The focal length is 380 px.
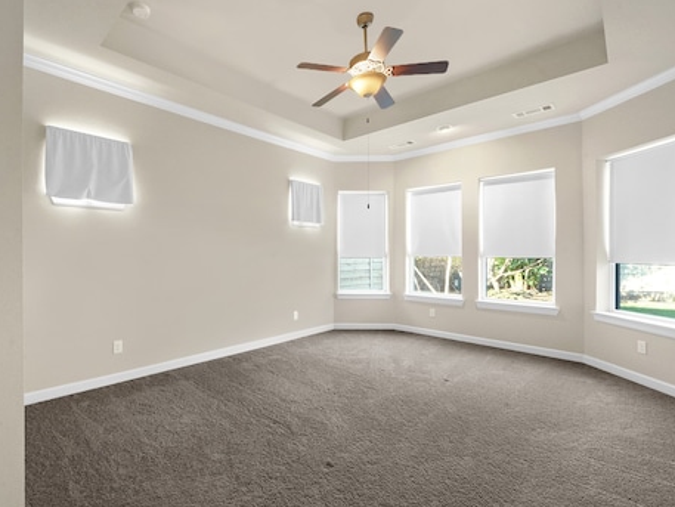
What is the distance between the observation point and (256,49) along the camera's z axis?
137 inches

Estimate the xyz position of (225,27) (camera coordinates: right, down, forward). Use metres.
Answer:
(-0.95, -1.89, 3.12)

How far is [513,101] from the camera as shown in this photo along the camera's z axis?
4.20 m

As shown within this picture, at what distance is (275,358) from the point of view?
445cm

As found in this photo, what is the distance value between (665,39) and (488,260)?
9.71ft

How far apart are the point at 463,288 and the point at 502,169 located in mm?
1663

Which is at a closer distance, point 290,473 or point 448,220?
point 290,473

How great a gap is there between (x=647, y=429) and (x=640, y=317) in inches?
56.7

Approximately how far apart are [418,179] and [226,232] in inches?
121

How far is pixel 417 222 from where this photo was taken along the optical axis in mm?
6069

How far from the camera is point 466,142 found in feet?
18.1

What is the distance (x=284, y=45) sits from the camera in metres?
3.42

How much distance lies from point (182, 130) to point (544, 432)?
13.8 ft

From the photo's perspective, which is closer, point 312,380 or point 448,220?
point 312,380

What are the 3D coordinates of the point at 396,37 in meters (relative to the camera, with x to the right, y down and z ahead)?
(0.36, -1.38, 2.50)

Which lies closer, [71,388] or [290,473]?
[290,473]

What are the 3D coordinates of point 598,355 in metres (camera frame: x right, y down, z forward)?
(2.77, 1.09, 4.48)

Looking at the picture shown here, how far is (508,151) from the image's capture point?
5.17 metres

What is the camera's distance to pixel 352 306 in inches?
242

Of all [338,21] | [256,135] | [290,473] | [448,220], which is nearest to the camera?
[290,473]

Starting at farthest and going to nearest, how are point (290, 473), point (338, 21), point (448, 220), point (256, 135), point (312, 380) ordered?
point (448, 220)
point (256, 135)
point (312, 380)
point (338, 21)
point (290, 473)

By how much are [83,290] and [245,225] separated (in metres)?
1.98

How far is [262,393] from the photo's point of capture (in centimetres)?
336
